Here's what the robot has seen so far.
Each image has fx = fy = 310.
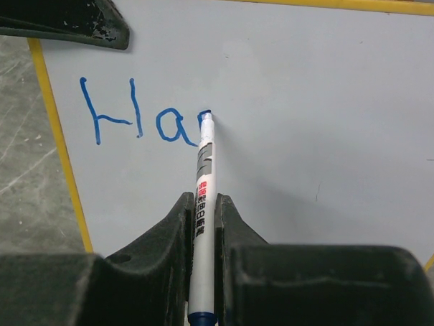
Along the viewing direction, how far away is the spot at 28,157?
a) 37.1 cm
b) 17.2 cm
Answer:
a) 37.1 cm
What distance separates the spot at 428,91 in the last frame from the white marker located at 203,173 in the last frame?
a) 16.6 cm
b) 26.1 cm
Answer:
a) 16.6 cm
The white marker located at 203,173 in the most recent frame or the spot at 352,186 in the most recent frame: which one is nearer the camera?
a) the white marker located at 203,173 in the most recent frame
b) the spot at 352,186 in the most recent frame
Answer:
a) the white marker located at 203,173 in the most recent frame
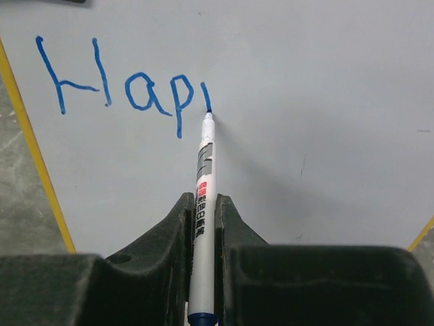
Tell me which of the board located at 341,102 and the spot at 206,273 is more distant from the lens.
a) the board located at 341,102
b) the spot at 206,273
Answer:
a) the board located at 341,102
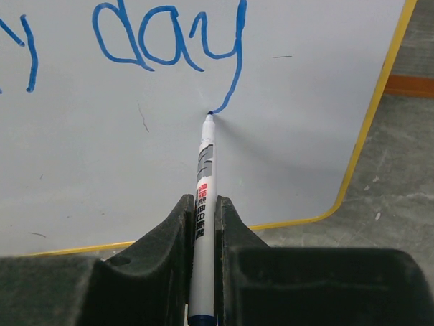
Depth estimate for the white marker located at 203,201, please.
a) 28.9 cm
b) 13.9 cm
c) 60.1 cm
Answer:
b) 13.9 cm
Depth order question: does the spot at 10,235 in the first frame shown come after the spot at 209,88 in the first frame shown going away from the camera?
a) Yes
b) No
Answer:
a) Yes
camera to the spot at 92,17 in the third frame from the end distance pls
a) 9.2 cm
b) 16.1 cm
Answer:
b) 16.1 cm
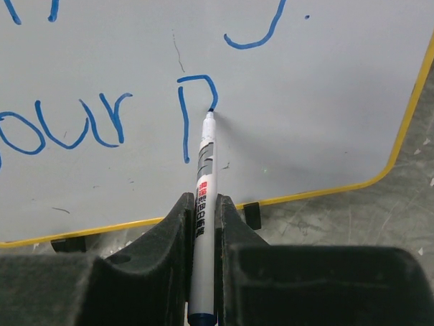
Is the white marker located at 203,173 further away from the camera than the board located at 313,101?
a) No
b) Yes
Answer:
a) No
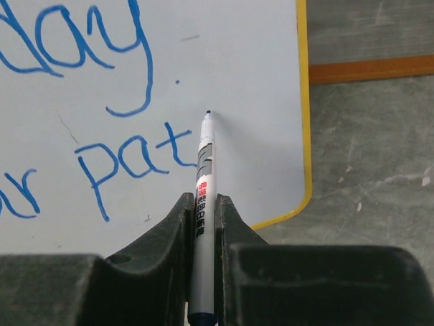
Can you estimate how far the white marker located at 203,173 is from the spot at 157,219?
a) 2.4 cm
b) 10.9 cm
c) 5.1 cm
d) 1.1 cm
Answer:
b) 10.9 cm
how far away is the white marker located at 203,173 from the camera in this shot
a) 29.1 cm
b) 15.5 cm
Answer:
b) 15.5 cm
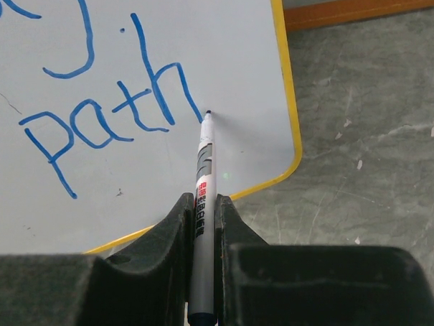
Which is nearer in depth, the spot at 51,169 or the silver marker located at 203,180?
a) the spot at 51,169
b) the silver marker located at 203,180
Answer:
b) the silver marker located at 203,180
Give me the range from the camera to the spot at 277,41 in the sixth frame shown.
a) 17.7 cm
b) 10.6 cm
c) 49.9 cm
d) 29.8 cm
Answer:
a) 17.7 cm
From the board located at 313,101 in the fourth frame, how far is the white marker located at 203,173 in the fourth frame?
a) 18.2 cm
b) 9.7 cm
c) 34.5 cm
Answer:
b) 9.7 cm
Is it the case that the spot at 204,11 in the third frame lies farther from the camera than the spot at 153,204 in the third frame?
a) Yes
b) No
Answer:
b) No
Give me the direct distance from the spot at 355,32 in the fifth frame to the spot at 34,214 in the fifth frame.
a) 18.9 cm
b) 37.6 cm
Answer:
b) 37.6 cm
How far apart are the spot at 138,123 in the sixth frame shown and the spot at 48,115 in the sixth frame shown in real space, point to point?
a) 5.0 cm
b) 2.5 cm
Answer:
a) 5.0 cm
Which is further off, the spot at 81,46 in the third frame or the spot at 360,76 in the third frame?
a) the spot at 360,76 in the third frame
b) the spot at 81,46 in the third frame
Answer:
a) the spot at 360,76 in the third frame
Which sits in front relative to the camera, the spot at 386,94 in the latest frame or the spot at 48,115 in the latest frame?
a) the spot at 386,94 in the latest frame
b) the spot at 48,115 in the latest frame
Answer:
b) the spot at 48,115 in the latest frame
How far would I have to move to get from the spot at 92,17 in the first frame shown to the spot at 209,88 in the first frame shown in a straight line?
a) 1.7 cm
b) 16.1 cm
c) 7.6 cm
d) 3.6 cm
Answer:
c) 7.6 cm
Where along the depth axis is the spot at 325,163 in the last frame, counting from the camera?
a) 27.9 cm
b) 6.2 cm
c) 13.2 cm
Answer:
a) 27.9 cm
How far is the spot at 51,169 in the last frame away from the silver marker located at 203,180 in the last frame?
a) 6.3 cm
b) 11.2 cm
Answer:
b) 11.2 cm
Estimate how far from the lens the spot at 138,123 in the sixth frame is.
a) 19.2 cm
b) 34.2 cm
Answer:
a) 19.2 cm
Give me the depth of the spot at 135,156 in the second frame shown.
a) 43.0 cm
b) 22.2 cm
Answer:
b) 22.2 cm
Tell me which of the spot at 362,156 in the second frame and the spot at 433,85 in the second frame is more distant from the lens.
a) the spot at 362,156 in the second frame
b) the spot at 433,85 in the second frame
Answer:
a) the spot at 362,156 in the second frame
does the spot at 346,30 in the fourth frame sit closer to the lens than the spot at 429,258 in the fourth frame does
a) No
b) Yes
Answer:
b) Yes
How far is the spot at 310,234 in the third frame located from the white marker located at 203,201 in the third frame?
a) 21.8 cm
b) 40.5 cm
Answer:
a) 21.8 cm
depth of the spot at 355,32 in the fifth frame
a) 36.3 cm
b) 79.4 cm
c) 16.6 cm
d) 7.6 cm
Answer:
a) 36.3 cm
